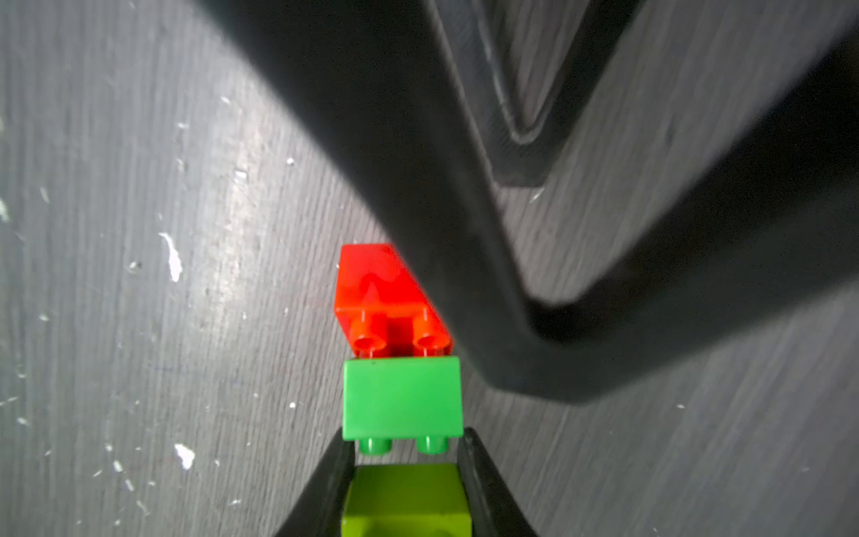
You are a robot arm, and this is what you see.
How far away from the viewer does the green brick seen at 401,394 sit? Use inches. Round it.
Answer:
3 inches
